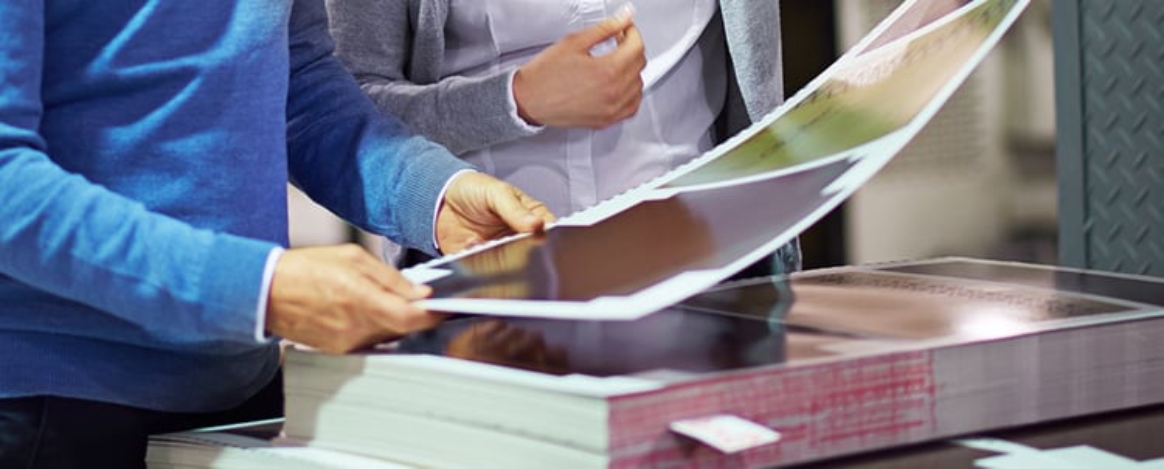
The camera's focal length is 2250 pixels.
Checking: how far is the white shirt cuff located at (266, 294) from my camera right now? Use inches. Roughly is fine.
roughly 76 in
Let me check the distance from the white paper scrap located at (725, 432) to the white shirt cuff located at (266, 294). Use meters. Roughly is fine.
roughly 0.43 m
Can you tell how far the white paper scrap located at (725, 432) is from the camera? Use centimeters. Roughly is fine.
roughly 176 cm
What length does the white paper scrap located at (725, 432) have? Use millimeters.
roughly 86 mm
